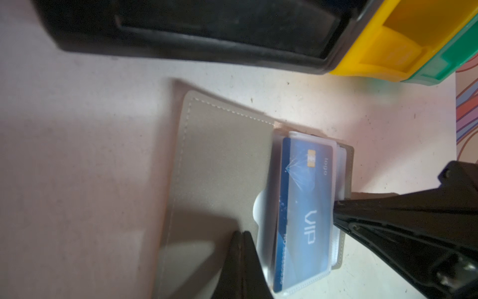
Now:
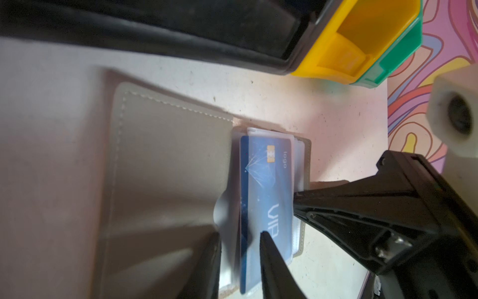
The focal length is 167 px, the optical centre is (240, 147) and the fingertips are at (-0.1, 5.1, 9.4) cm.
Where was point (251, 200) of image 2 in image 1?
[290, 201]
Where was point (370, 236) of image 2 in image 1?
[429, 258]
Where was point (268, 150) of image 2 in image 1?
[309, 154]
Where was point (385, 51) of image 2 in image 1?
[448, 41]
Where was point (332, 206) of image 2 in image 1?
[380, 219]
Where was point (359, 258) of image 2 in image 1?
[415, 283]
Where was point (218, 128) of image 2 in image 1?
[261, 130]
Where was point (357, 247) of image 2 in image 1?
[412, 268]
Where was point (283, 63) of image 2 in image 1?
[321, 63]
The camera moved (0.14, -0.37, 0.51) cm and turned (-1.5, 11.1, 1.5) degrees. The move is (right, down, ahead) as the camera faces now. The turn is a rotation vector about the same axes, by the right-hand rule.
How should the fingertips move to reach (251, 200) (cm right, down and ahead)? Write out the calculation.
Same point in image 1: (290, 201)
Lens distortion: small
Without the rotation = (290, 201) rotated by (1.5, -11.1, -1.5) degrees = (257, 193)
Parallax in y = 193 - 200 = -7 px, too small to triangulate
Depth by eye ≈ 10.3 cm
Right of the camera ≈ 0.7 cm
Down from the camera ≈ 3.1 cm
From the fingertips = (right, down, depth) - fingertips = (0.7, 3.1, 10.3) - (-0.1, 5.1, 9.4) = (0.8, -2.0, 0.9) cm
Between the fingers? no
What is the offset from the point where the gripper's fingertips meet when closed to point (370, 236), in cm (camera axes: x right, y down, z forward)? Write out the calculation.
Same point in image 1: (429, 258)
Lens distortion: small
Without the rotation = (429, 258) rotated by (1.5, -11.1, -1.5) degrees = (368, 230)
Parallax in y = 230 - 236 = -6 px, too small to triangulate
Depth by eye ≈ 12.8 cm
Right of the camera ≈ 10.0 cm
Down from the camera ≈ 6.4 cm
From the fingertips = (right, down, depth) - fingertips = (10.0, 6.4, 12.8) - (-0.1, 5.1, 9.4) = (10.1, 1.3, 3.4) cm
Between the fingers? no
